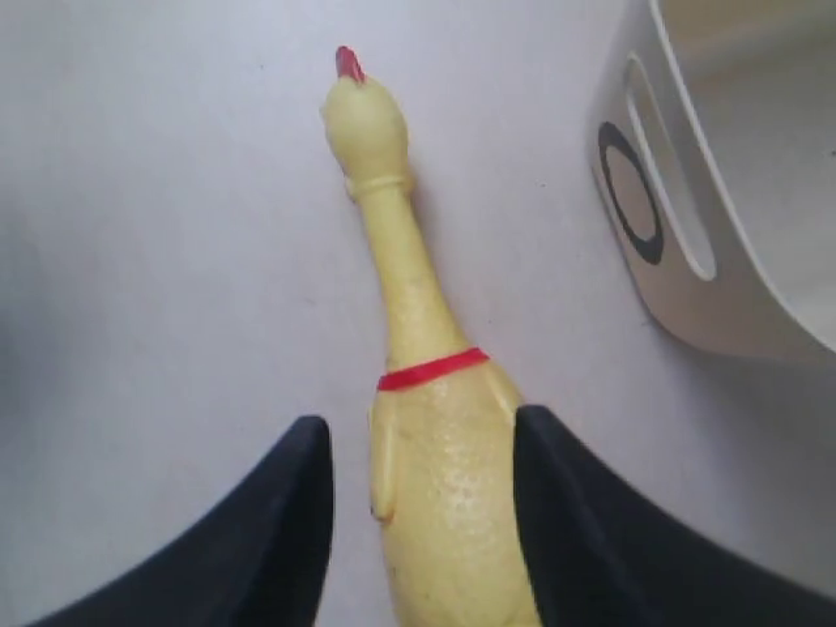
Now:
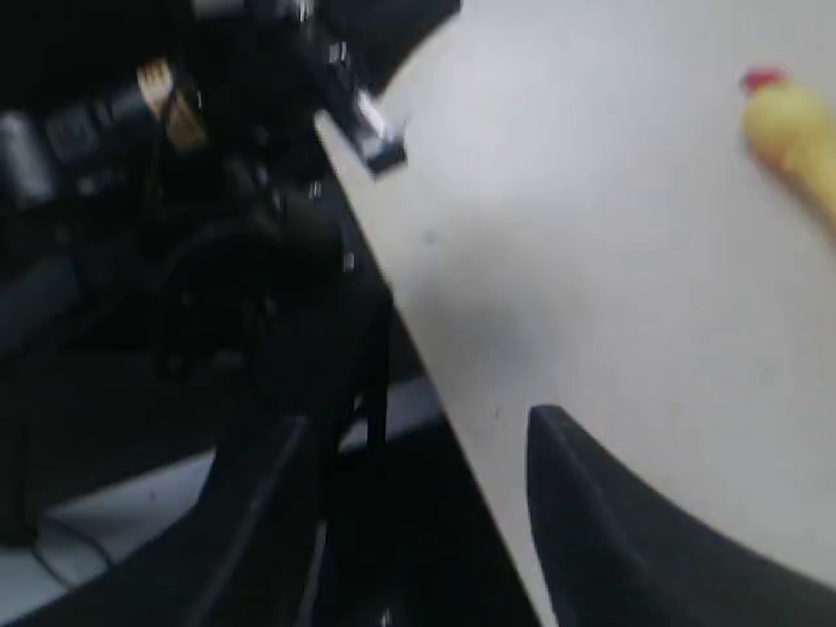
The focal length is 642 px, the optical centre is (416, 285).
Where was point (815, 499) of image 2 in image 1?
hidden
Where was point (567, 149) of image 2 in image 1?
[124, 101]
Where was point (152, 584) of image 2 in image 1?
on the gripper
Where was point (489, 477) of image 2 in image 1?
out of view
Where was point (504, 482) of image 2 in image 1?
out of view
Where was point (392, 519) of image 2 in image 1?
out of view
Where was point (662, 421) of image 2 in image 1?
[154, 479]
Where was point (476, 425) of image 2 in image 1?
out of view
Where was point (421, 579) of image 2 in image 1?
out of view
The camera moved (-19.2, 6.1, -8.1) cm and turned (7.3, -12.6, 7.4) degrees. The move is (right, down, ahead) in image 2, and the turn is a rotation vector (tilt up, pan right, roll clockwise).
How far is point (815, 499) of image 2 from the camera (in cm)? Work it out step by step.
Same point in image 1: hidden, so can't triangulate
Depth by eye ≈ 36.3 cm
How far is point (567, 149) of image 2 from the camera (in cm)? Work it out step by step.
Same point in image 1: (124, 101)
Lens distortion: small
Without the rotation = (124, 101) rotated by (-7.3, 12.6, -7.4) degrees = (272, 223)
Parallax in x = 272 − 567 = -295 px
Pixels from centre = 272 − 416 = -144 px
Depth = (focal length × move right − pixels from centre × move ahead) ÷ parallax = (642 × (-19.2) − (-144) × (-8.1)) ÷ (-295) = (-12326.4 − 1166.4) ÷ (-295) = -13492.8 ÷ (-295) = 45.7 cm
